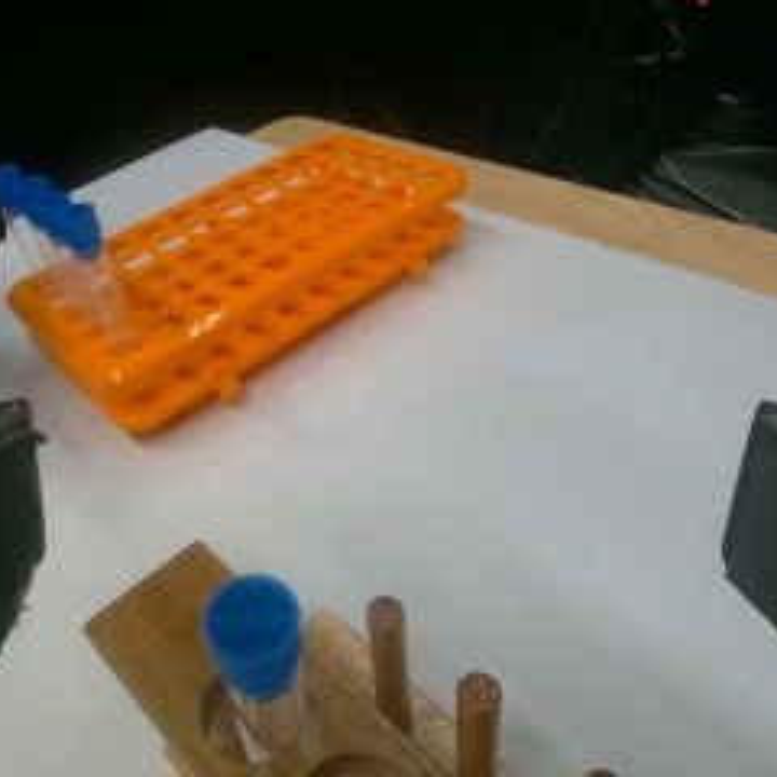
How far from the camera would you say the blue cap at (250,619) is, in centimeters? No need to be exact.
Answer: 12 centimeters or so.
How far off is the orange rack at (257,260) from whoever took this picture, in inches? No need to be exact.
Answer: Close to 14 inches.
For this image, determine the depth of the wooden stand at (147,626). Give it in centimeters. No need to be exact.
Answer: 16 centimeters, roughly.
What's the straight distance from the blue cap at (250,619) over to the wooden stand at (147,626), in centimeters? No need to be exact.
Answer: The distance is about 6 centimeters.
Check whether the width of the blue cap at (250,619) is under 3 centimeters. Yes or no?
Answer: yes
